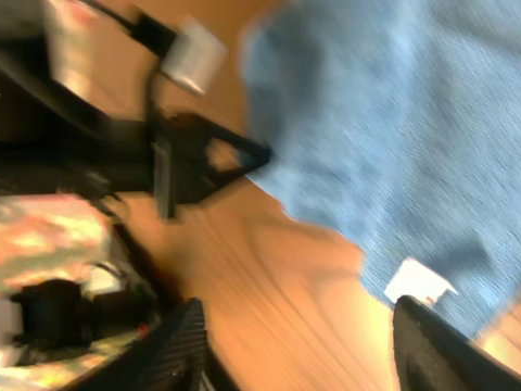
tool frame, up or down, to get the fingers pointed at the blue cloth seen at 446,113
up

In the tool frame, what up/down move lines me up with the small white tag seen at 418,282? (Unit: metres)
down: 0.066

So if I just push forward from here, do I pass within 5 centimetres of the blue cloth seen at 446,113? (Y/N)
N

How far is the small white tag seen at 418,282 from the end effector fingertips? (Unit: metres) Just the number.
0.141

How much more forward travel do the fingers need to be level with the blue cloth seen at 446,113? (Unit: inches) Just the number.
5.1

